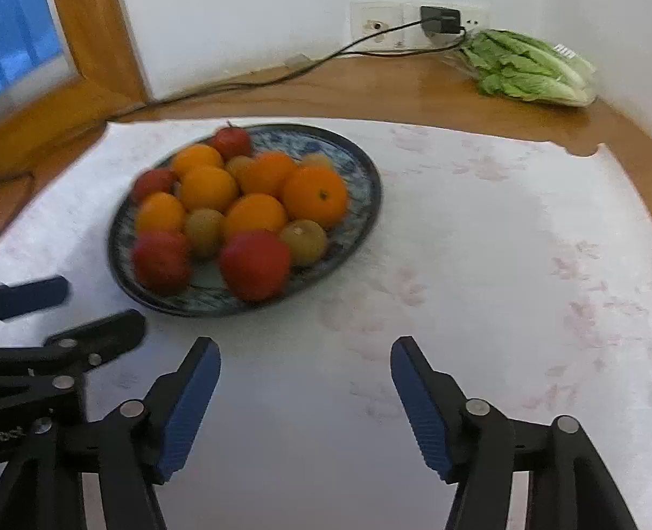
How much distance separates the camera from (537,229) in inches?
7.09

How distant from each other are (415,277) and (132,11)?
50.3 cm

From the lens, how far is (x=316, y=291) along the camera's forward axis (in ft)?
0.548

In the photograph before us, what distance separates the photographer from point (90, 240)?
0.204m

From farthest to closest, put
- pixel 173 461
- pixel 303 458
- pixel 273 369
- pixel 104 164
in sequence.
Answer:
pixel 104 164, pixel 273 369, pixel 303 458, pixel 173 461

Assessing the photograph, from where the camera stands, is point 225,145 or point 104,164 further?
point 104,164

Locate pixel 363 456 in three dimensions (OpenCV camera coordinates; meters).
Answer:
(0.016, 0.075, 0.115)

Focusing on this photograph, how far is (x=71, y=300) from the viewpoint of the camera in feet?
0.555

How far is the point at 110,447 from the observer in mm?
54

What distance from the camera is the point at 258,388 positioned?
136 mm

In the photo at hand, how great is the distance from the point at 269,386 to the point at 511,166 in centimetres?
23.5

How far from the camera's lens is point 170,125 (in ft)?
1.085

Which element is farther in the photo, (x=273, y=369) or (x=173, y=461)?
(x=273, y=369)

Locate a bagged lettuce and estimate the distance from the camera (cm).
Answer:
(526, 67), 31.2 cm

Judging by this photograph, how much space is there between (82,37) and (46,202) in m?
0.270

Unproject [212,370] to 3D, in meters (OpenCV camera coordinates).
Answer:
(-0.039, 0.037, 0.106)

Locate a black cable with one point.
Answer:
[306, 71]

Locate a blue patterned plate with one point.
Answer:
[360,175]

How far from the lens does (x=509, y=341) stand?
0.138 metres

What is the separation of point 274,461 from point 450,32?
55.2 centimetres
